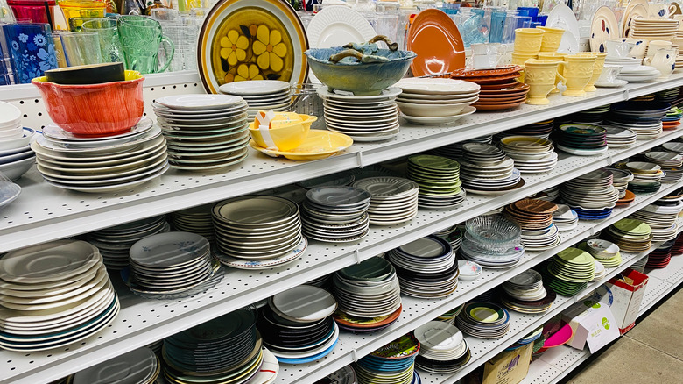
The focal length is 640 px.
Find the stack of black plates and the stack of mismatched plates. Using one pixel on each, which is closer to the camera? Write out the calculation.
Stack of black plates: at (299, 324), depth ~ 175.4 cm
Stack of mismatched plates: at (101, 158), depth ~ 122.5 cm
Compare the depths: 122.5 < 175.4
Closer to the camera: stack of mismatched plates
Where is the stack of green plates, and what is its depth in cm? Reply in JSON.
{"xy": [436, 181], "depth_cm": 195.5}
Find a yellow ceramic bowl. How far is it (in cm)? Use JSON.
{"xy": [283, 134], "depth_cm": 147.8}
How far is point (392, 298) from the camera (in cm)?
189.6
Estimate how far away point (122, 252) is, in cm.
156.6
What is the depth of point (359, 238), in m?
1.699
